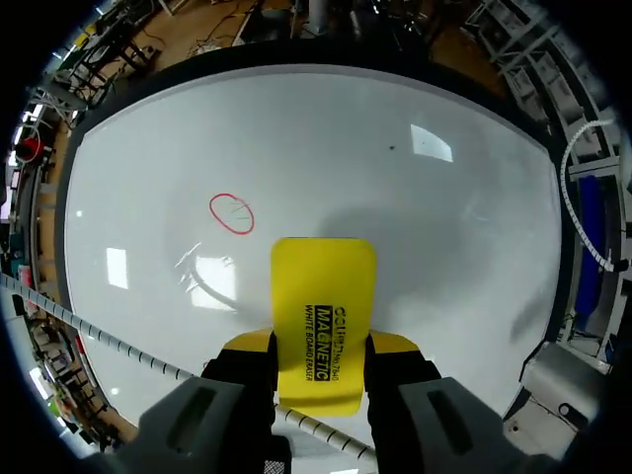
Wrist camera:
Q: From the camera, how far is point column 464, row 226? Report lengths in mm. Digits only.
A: 165
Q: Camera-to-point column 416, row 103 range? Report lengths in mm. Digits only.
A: 160
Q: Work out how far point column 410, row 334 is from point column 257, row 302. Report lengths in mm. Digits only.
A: 139
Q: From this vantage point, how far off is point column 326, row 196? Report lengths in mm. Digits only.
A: 160
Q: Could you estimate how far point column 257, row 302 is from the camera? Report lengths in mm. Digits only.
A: 160
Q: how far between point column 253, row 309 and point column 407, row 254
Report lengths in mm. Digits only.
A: 136
